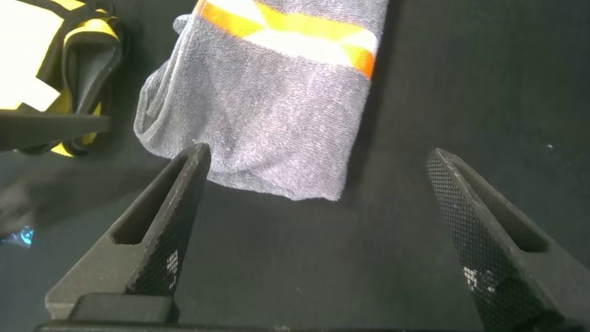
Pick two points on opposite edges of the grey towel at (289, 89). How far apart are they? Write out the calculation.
Physical size: about 16.0 cm
Endpoints: (165, 62), (364, 106)
Size in the image = sqrt((364 - 165)^2 + (106 - 62)^2) = 204 px
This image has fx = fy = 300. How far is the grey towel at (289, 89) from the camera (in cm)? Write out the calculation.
Distance from the camera = focal length * physical size / size in the image = 300 * 16.0 / 204 = 23.5 cm
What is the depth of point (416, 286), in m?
0.253
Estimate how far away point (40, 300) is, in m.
0.339
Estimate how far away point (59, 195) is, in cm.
33.5
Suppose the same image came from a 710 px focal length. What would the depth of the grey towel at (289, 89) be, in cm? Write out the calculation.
Distance from the camera = focal length * physical size / size in the image = 710 * 16.0 / 204 = 55.7 cm
